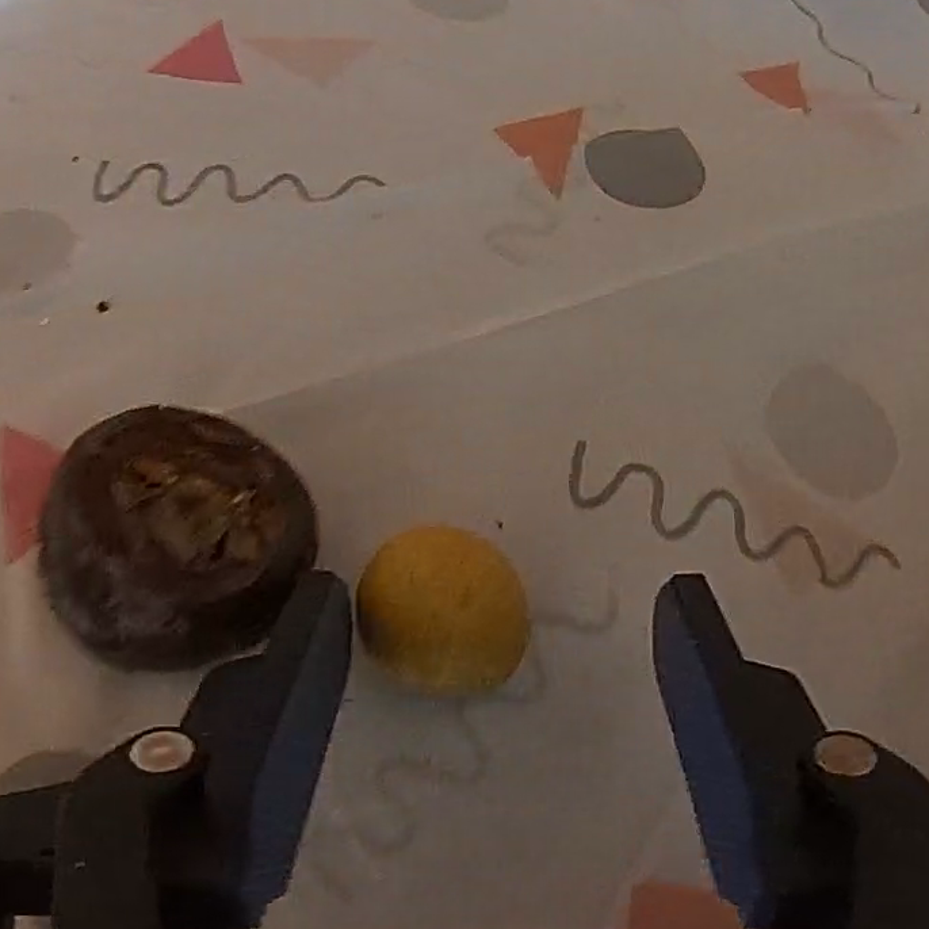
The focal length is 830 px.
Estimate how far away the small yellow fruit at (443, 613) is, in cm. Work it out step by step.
Physical size ≈ 2.6 cm
Edges: (437, 526), (449, 696)
Size in the image = sqrt((449 - 437)^2 + (696 - 526)^2) = 170 px
Depth = focal length * physical size / size in the image = 830 * 2.6 / 170 = 12.7 cm
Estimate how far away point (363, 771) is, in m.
0.118
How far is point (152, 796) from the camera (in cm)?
6.3
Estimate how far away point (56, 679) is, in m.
0.117
